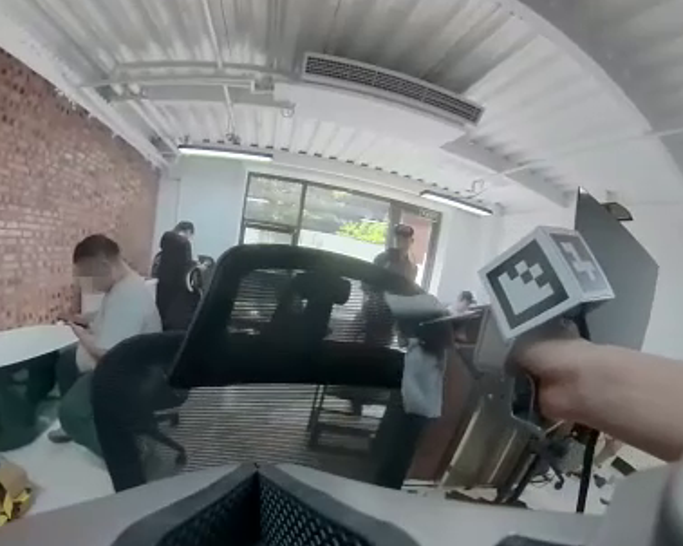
- Depth difference? the spot at pixel x=219, y=243 vs. the spot at pixel x=89, y=150. (in meters)
- It's 2.16 m deeper.
- Depth difference? the spot at pixel x=163, y=163 vs. the spot at pixel x=291, y=324. (in meters)
- It's 3.20 m deeper.
- Depth difference? the spot at pixel x=214, y=216 vs. the spot at pixel x=44, y=263. (in meters)
- It's 2.58 m deeper.
- Where along the depth axis is the spot at pixel x=456, y=257, counting from the camera? (in meters)
- It's roughly 4.86 m from the lens.
- Can you measure the spot at pixel x=219, y=243 to the spot at pixel x=89, y=150? (in meters)
- About 2.33 m.
- Can you estimate how far the spot at pixel x=163, y=163 is from the spot at pixel x=44, y=263? (in meters)
- ~2.66 m
